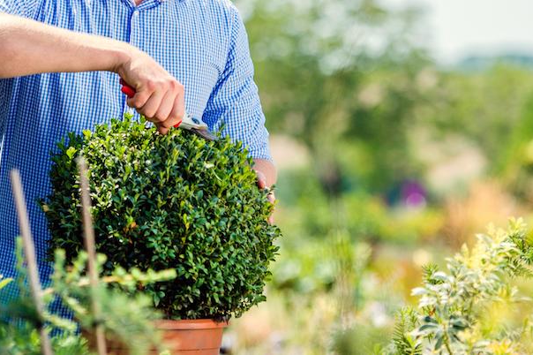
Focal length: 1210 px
The pruning shears lies at roughly 2.32 metres from the camera.
The range from the camera to the leafy plant @ column 169, row 214 is 2.28 metres.
In the real world, the longest dimension of the leafy plant @ column 169, row 214 is about 0.47 metres.
The estimate for the length of the pruning shears is 0.22 metres.
